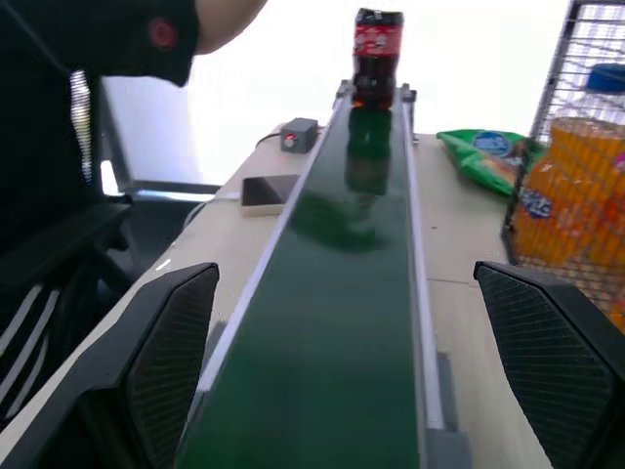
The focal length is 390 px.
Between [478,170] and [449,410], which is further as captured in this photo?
[478,170]

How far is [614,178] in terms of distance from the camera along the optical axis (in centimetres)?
25.6

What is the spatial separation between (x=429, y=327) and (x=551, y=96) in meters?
0.239

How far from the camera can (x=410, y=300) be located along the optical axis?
197mm

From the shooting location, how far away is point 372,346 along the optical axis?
6.78 inches

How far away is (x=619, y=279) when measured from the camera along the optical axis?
9.54 inches

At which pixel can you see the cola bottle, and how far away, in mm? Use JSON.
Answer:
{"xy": [378, 58], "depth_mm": 472}

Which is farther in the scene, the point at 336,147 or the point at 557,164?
the point at 336,147

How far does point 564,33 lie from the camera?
27.6 centimetres

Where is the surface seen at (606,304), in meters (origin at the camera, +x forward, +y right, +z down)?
(0.248, 0.192, 0.045)

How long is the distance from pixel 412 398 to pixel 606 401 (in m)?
0.100

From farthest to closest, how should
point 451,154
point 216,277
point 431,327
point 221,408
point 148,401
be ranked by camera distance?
point 451,154 → point 431,327 → point 221,408 → point 216,277 → point 148,401

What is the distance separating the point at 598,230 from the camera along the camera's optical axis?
270mm

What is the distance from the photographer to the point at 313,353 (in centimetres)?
16.8

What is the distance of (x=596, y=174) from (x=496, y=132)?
0.323m

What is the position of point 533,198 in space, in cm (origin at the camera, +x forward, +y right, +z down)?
(31.9, 18.4, -3.1)

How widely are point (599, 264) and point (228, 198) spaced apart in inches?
14.21

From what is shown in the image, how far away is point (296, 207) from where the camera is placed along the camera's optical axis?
10.80 inches
